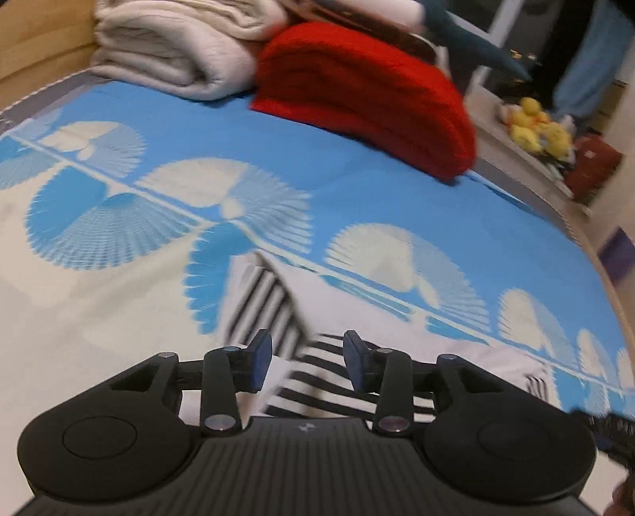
Query: With the surface at 322,443 as zero, what's the depth of the surface at 142,113 in cm? Tell me briefly.
Result: 43.7 cm.
Query: From where the camera stands, is the surface at 285,22 or the surface at 91,205 closer? Tell me briefly.
Result: Looks like the surface at 91,205.
Query: In three-dimensional space, how far apart are the surface at 322,443 and the surface at 285,22 in cm? Tell me briefly.
Result: The distance is about 79.5 cm.
Query: Need depth of the surface at 313,34 from the camera. (Unit: cm) Tell me briefly.
Result: Roughly 48.9 cm from the viewpoint.
Query: From this vantage point, how far off is the surface at 441,101 in cm? Tell me briefly.
Result: Roughly 51.4 cm.
Query: Depth estimate for the surface at 454,41, please. (Unit: cm) Tell me briefly.
Result: Looks like 55.4 cm.
Query: Please determine how far apart the surface at 454,41 and the surface at 91,205 are. (Unit: cm) Tell me briefly.
Result: My estimate is 90.1 cm.
